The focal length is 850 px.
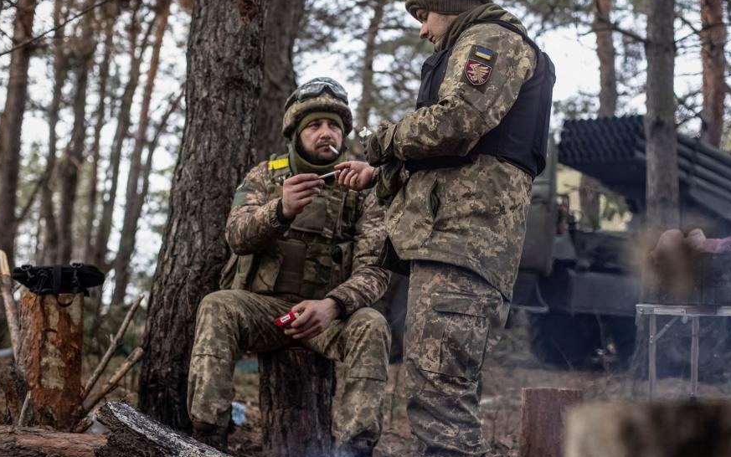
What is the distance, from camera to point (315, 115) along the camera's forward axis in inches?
167

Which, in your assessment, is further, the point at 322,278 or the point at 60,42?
the point at 60,42

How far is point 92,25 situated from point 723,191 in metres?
9.90

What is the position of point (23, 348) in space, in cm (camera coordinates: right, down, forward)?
(-160, 56, 397)

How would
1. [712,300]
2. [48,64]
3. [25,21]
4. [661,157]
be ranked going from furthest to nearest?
1. [48,64]
2. [25,21]
3. [661,157]
4. [712,300]

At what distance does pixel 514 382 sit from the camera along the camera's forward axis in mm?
8259

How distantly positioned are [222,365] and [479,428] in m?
1.17

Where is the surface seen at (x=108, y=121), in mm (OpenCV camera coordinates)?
(-5259, -2184, 17388)

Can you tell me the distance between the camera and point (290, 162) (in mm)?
4262

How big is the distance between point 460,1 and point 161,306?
7.52 ft

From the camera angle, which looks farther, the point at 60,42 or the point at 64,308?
the point at 60,42

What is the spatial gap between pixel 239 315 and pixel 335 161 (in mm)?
965

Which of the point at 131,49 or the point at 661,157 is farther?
the point at 131,49

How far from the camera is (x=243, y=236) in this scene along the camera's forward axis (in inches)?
154

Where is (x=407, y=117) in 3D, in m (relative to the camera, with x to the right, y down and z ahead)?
(0.16, -0.41, 3.15)

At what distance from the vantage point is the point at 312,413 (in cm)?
416

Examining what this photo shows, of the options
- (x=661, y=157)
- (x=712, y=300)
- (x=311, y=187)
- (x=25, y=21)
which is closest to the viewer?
(x=311, y=187)

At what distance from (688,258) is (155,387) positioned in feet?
10.8

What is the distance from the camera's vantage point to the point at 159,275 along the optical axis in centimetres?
457

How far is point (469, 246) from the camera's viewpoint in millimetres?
3082

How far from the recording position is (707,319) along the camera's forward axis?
7.40m

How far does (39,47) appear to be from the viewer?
8983 millimetres

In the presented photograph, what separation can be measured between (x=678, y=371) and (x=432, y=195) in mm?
5546
